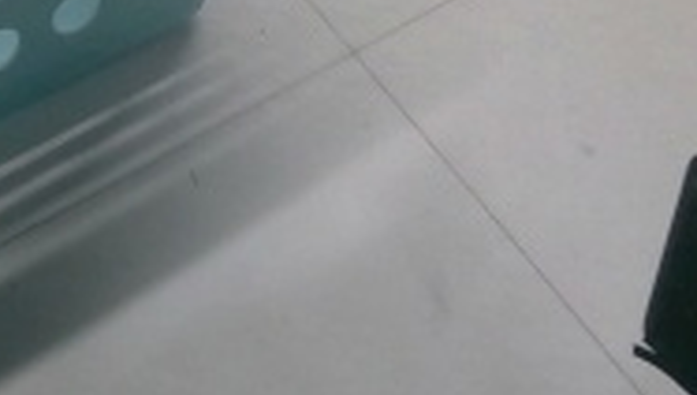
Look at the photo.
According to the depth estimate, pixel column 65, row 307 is 13 centimetres from the camera.
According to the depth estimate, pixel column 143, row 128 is 14 centimetres from the camera.
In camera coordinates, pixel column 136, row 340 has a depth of 13 centimetres.
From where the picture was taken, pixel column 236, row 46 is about 16 centimetres away.
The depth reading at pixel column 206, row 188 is 14 centimetres.
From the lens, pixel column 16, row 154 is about 14 centimetres away.
